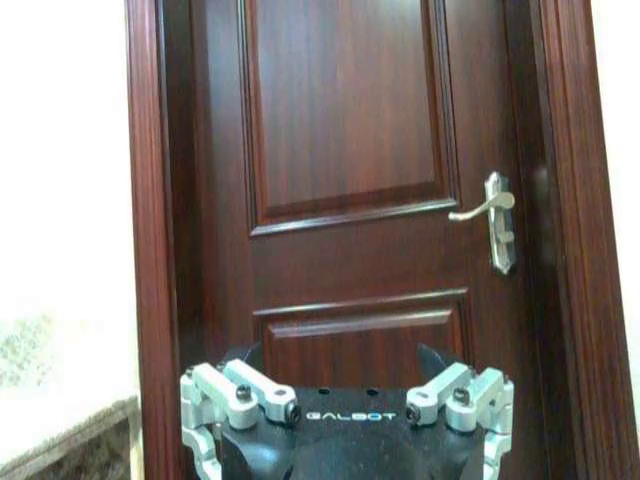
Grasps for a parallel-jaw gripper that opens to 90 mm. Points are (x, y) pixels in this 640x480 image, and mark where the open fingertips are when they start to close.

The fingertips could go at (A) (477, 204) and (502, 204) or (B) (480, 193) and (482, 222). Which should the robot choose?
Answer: B

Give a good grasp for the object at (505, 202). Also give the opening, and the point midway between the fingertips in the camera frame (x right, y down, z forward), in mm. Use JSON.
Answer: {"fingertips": [[483, 194], [487, 216]], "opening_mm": 33, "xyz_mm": [310, -55, 624]}

